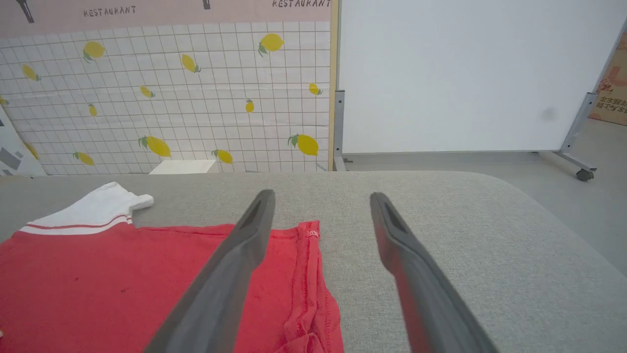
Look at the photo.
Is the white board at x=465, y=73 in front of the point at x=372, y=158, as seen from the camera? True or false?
true
